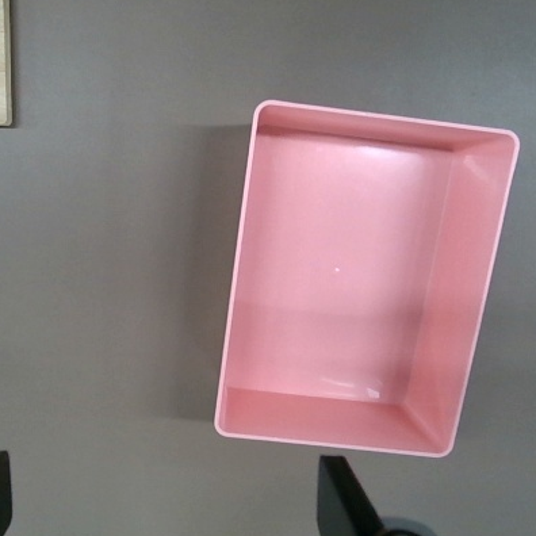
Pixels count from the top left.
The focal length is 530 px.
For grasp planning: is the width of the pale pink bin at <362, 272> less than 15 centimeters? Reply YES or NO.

NO.

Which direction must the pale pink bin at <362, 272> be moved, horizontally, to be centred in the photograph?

Left.

